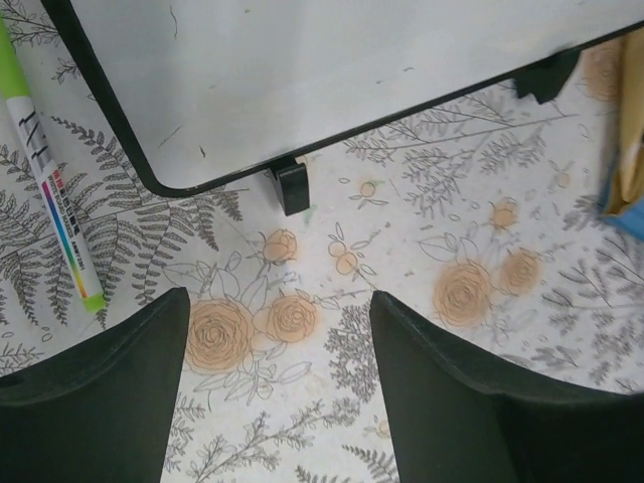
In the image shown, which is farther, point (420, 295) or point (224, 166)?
point (420, 295)

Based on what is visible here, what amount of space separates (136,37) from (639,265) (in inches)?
13.25

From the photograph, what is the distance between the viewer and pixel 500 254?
0.272 m

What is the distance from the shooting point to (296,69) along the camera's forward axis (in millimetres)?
143

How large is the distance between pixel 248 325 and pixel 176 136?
0.113 m

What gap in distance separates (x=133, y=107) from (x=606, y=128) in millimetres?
287

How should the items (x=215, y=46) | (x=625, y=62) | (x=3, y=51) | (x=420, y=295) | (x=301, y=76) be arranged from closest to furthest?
1. (x=215, y=46)
2. (x=301, y=76)
3. (x=3, y=51)
4. (x=420, y=295)
5. (x=625, y=62)

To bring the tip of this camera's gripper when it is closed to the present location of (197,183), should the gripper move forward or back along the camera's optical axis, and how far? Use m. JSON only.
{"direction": "forward", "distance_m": 0.028}

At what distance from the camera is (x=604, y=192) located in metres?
0.292

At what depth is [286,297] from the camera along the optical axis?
23.1cm

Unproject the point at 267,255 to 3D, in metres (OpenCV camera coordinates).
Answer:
(-0.029, 0.007, 0.226)

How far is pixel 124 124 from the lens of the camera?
0.135m

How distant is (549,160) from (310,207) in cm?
15.7

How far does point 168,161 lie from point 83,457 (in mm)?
113

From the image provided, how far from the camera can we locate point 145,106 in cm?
13.2

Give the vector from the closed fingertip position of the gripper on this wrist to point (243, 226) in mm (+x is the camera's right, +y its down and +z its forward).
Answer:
(-27, -28, 72)

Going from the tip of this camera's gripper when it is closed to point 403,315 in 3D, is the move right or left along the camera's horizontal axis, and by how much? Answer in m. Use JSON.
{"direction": "right", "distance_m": 0.036}

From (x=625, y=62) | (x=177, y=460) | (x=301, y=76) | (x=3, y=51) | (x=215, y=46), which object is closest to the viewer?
(x=215, y=46)

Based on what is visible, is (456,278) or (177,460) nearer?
(177,460)

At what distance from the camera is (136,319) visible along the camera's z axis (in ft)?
0.357

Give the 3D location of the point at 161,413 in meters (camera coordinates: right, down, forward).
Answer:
(-0.043, 0.046, 0.112)

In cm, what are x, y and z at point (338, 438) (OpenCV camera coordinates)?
(0.9, 11.3, 24.8)

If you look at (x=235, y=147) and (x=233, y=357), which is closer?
(x=235, y=147)

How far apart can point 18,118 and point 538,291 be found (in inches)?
11.84

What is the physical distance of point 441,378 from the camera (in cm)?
8.6

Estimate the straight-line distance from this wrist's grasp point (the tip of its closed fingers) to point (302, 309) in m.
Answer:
0.088

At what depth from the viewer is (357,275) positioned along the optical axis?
0.797 feet
